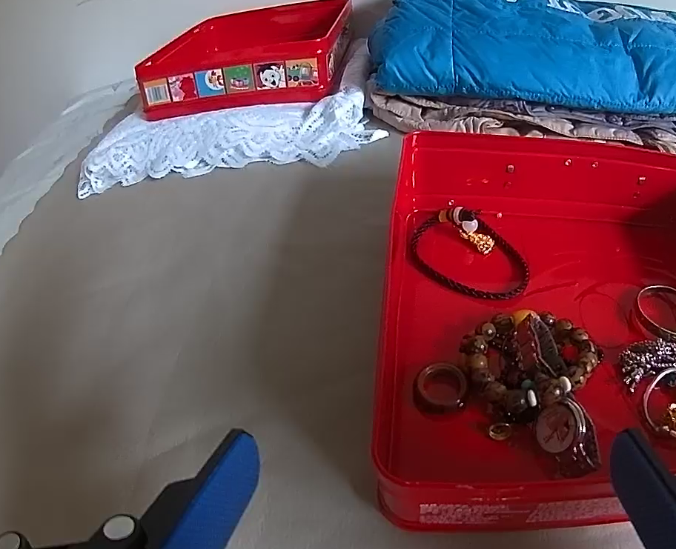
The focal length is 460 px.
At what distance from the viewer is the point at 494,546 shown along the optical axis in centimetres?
16.4

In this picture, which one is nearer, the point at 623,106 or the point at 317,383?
the point at 317,383

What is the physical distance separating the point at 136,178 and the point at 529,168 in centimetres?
36.0

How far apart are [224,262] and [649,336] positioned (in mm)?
286

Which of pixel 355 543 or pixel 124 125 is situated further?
pixel 124 125

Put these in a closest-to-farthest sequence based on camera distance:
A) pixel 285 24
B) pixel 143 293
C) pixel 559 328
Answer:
1. pixel 559 328
2. pixel 143 293
3. pixel 285 24

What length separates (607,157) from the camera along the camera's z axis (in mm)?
267

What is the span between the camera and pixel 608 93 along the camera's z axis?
0.34 metres

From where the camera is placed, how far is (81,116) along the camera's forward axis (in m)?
0.64

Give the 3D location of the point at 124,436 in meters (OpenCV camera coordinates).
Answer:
(-0.127, 0.087, 0.230)

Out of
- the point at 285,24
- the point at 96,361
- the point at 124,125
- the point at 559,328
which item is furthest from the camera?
the point at 285,24

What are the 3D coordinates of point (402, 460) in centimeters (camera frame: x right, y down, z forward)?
(2.8, 8.7, 20.0)

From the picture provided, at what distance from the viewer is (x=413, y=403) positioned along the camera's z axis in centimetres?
22.1

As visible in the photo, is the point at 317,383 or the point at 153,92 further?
the point at 153,92

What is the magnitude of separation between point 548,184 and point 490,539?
0.24m

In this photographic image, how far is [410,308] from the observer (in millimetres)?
266

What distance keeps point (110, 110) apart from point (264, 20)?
269mm

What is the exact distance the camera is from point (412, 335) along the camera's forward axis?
252mm

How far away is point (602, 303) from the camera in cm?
24.9

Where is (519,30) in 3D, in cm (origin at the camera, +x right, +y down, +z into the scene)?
(15.5, -23.1, 35.4)

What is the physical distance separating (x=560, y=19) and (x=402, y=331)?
347mm

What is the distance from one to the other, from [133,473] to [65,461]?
0.06 metres

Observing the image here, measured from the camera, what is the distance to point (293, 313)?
275 millimetres
